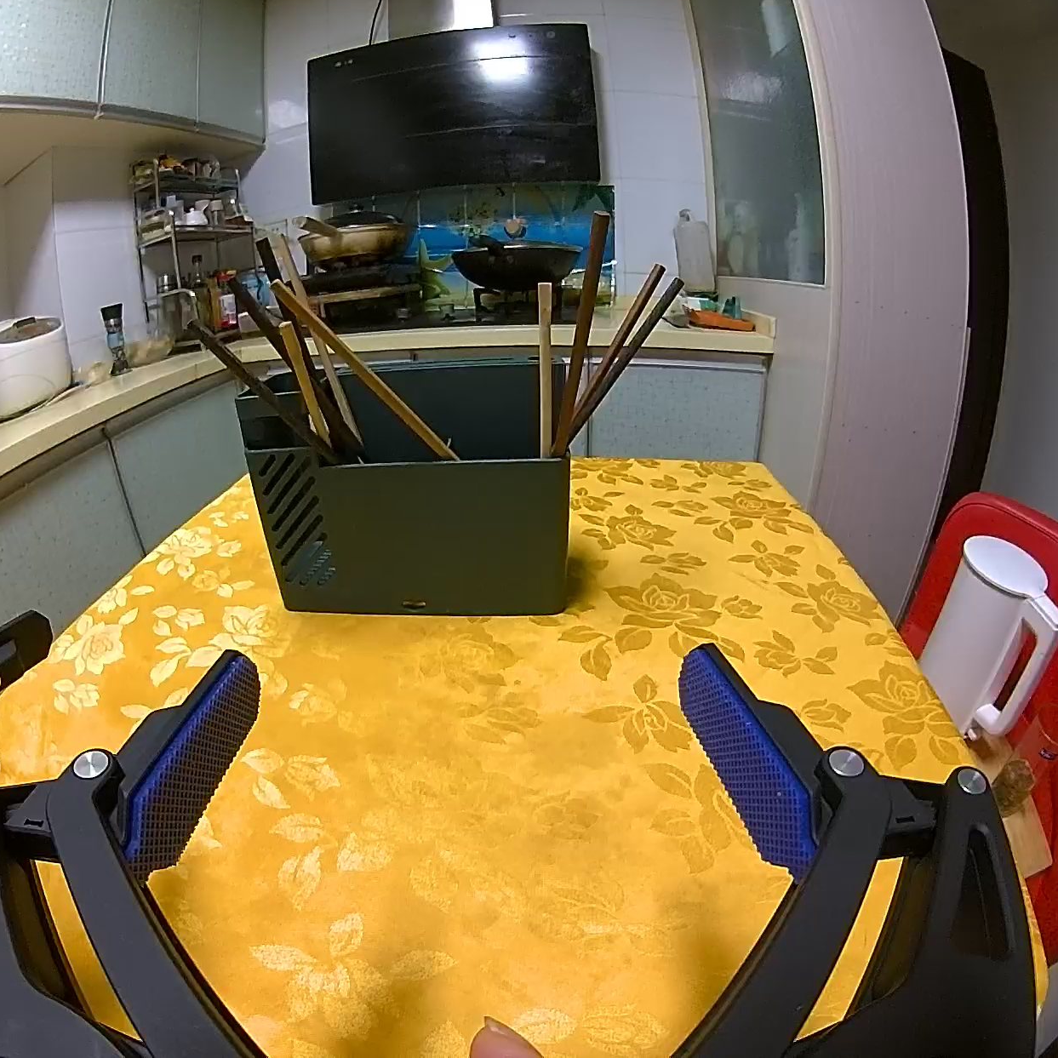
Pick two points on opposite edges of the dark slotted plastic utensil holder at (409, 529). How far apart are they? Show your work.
Actual size ~ 17.1 cm
Edge pixels: (400, 363), (409, 613)
Size in the image = sqrt((409 - 400)**2 + (613 - 363)**2) = 250 px
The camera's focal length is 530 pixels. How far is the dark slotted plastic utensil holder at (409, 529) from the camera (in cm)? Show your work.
Distance from the camera = focal length * actual size / size in the image = 530 * 17.1 / 250 = 36.3 cm
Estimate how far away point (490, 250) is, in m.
1.048
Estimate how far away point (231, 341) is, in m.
1.341
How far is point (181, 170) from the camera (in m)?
1.101
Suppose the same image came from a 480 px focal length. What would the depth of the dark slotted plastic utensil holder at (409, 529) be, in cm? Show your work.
Distance from the camera = focal length * actual size / size in the image = 480 * 17.1 / 250 = 32.8 cm
